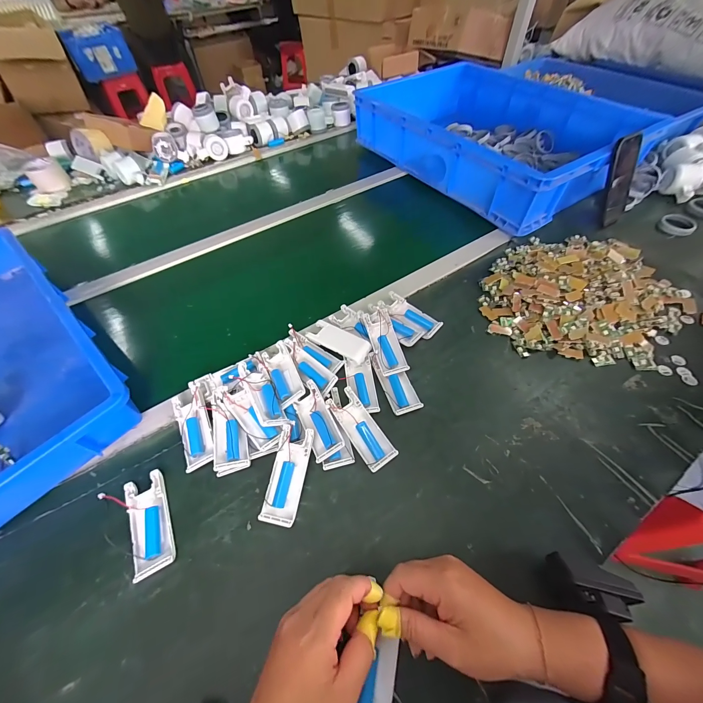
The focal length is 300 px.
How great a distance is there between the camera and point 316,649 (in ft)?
0.730

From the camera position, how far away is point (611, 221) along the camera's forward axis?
60.9cm

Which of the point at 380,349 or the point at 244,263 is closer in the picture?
the point at 380,349

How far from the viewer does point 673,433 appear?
371 mm

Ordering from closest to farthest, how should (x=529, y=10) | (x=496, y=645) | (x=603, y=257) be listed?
(x=496, y=645)
(x=603, y=257)
(x=529, y=10)

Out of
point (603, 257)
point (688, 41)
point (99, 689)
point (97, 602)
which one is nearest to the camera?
point (99, 689)

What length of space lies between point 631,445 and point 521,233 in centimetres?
41.2

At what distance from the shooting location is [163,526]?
33.5cm

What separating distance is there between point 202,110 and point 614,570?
176.6cm

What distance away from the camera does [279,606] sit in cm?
29.4

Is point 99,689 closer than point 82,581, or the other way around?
point 99,689

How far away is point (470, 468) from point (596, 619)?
0.497 feet

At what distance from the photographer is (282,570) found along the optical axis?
311 mm

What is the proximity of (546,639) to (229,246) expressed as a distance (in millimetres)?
701

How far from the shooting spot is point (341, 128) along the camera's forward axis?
94.4 centimetres

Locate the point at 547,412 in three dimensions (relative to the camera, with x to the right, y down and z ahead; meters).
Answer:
(0.260, 0.081, 0.399)

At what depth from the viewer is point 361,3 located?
49.42 inches

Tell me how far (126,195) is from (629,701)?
3.746 ft

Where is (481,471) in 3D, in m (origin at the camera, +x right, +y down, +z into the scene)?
(0.155, 0.143, 0.361)

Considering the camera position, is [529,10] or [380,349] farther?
[529,10]

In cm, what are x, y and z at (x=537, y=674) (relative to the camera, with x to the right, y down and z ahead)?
(13.9, 24.1, 22.5)

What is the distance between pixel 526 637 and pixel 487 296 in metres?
0.438

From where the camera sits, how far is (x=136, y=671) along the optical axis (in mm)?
276
